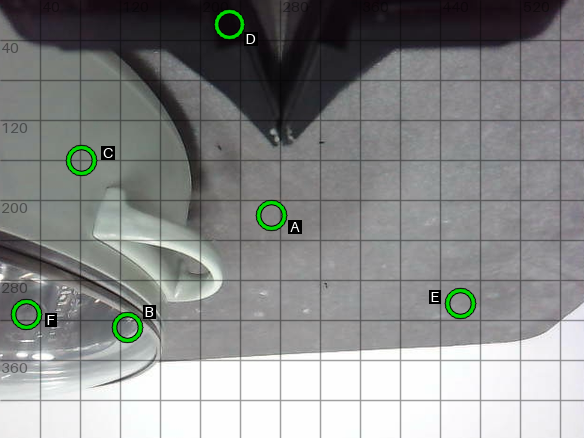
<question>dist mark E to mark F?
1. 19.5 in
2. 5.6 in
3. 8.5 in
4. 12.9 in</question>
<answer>1</answer>
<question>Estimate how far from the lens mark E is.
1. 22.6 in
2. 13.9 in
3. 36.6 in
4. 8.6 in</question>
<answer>1</answer>
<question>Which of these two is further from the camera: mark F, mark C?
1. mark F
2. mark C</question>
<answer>1</answer>
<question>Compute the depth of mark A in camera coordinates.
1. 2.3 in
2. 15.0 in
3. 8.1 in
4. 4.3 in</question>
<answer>2</answer>
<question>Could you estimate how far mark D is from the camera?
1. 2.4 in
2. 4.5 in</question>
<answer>1</answer>
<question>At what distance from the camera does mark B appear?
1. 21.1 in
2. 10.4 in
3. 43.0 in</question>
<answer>2</answer>
